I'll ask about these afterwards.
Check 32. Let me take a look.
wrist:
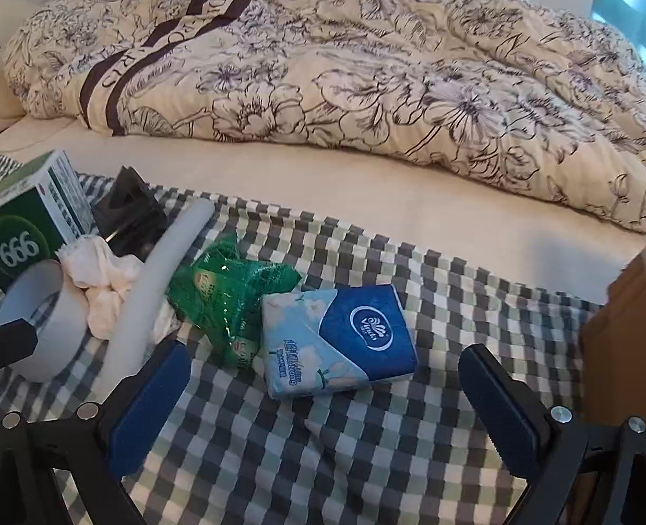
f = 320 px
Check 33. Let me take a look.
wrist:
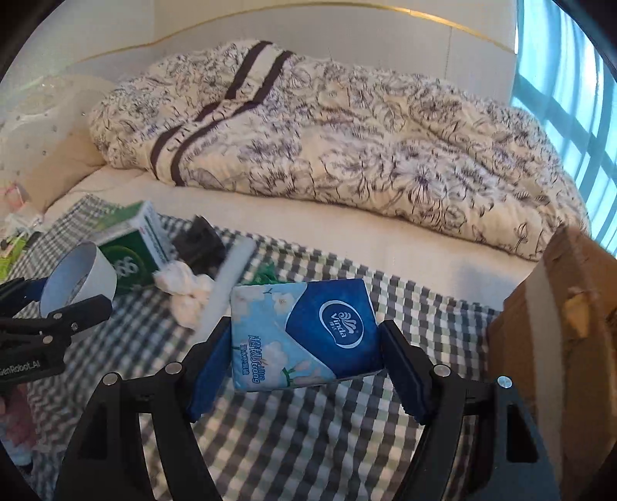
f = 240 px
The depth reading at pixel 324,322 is 10.6 cm.
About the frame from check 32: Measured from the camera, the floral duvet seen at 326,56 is 31.8 cm away.
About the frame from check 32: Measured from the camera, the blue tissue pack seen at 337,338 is 15.3 cm away.
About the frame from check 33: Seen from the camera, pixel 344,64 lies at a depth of 61.7 cm.
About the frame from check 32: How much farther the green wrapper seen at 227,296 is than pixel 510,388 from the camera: 9.1 cm.
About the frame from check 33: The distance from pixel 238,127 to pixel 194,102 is 29.6 cm.
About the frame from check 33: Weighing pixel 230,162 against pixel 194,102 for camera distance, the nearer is pixel 230,162.
